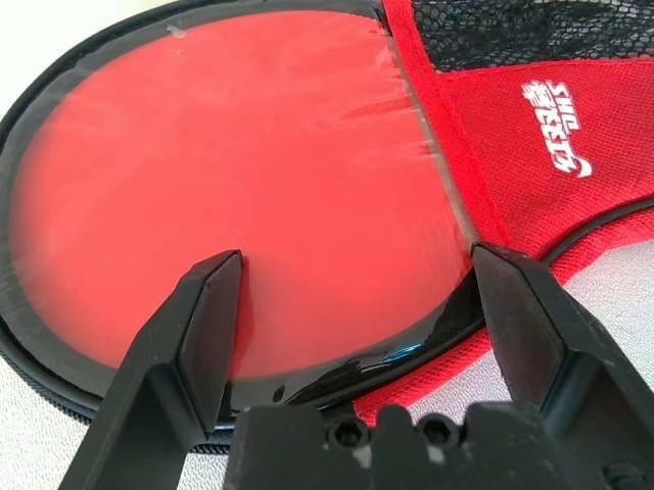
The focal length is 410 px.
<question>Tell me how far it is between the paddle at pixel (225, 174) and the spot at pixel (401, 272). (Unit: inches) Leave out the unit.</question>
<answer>2.8</answer>
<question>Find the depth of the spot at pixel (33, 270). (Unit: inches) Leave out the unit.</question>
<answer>5.3</answer>
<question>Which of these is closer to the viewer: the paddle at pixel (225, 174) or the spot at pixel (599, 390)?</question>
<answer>spot at pixel (599, 390)</answer>
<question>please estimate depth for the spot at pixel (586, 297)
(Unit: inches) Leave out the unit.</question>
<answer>5.4</answer>
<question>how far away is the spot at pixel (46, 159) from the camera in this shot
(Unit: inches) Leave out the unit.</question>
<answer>5.9</answer>
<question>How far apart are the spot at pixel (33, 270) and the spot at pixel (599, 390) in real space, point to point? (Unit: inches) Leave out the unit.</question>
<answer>6.3</answer>
